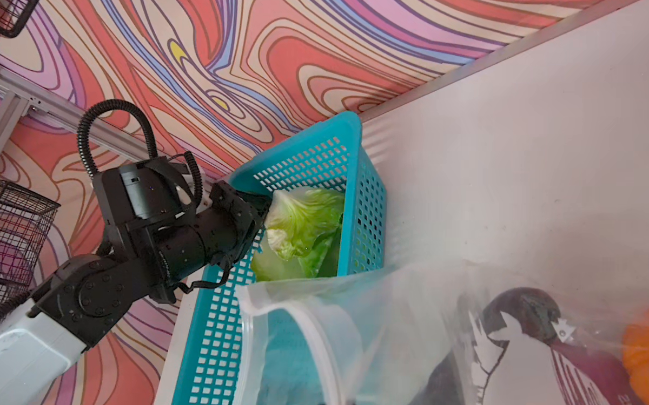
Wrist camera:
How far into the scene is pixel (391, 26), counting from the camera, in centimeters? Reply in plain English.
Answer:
The depth of pixel (391, 26) is 46 centimeters.
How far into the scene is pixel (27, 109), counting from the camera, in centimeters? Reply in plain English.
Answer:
The depth of pixel (27, 109) is 68 centimeters.
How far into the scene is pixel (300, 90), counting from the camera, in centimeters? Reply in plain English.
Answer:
The depth of pixel (300, 90) is 59 centimeters.
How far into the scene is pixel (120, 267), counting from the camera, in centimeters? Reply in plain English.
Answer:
The depth of pixel (120, 267) is 34 centimeters.
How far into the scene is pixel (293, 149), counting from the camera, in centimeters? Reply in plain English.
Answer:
The depth of pixel (293, 149) is 47 centimeters.
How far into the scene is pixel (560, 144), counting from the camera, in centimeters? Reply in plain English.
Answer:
The depth of pixel (560, 144) is 34 centimeters.
